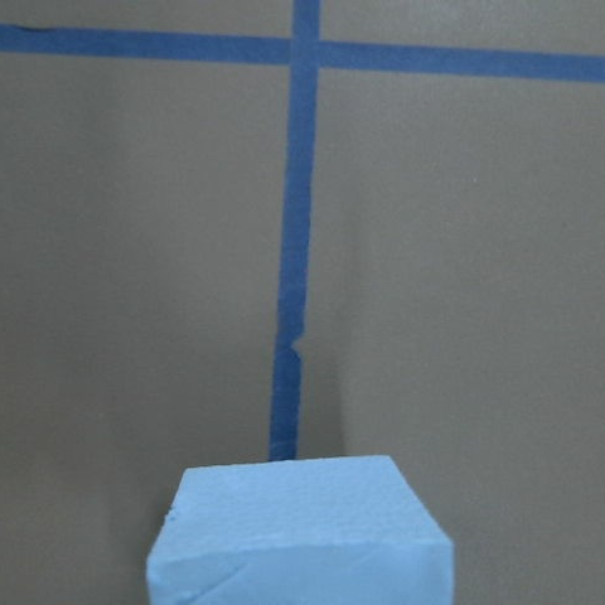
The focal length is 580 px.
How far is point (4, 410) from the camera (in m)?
0.20
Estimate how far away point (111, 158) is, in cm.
20.3
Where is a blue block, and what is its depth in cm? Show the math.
Pixel: (332, 530)
Opposite edges: (161, 530), (440, 530)
Span in the image = 440 - 161 = 279 px
Physical span ≈ 6.0 cm
Distance from the camera = focal length * physical span / span in the image = 580 * 6.0 / 279 = 12.5 cm
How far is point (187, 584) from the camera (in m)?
0.12
